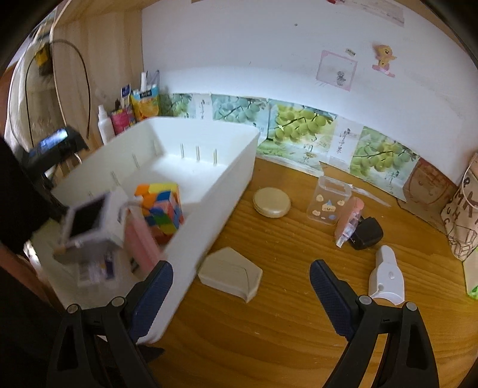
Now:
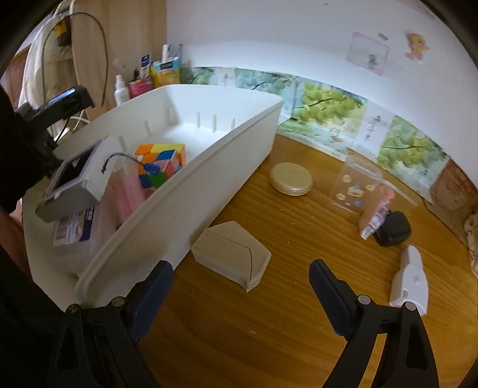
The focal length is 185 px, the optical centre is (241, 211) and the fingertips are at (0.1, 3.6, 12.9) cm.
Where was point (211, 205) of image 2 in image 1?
[209, 236]
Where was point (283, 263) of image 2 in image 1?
[273, 276]
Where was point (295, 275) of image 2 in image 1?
[284, 284]
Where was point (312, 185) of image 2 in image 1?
[290, 206]
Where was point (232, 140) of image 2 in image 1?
[224, 180]
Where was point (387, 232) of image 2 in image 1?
[359, 238]
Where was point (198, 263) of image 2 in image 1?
[205, 285]
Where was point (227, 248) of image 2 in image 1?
[227, 270]
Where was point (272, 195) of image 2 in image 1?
[257, 219]
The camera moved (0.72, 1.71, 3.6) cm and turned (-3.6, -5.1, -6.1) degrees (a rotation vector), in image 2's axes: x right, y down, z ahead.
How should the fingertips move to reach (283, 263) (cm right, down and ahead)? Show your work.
In image 1: (273, 276)
Lens distortion: small
With the camera's turn undone = (273, 276) rotated by (3.6, 5.1, 6.1) degrees = (283, 268)
Shift in y = 268 − 263 = 5 px, too small to triangulate
Estimated depth ≈ 16.3 cm
Right of the camera ≈ 3.8 cm
Down from the camera ≈ 4.8 cm
Offset = (right, down, depth) − fingertips = (3.8, 4.8, 16.3) − (0.1, 3.6, 12.9) = (3.7, 1.2, 3.4) cm
Between the fingers? no
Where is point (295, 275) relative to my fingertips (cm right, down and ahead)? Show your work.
In image 1: (284, 284)
Lens distortion: small
With the camera's turn undone = (284, 284) rotated by (3.6, 5.1, 6.1) degrees = (293, 277)
Shift in x = 293 − 295 = -2 px, too small to triangulate
Estimated depth ≈ 15.5 cm
Right of the camera ≈ 4.8 cm
Down from the camera ≈ 5.8 cm
Offset = (right, down, depth) − fingertips = (4.8, 5.8, 15.5) − (0.1, 3.6, 12.9) = (4.7, 2.2, 2.6) cm
Between the fingers? no
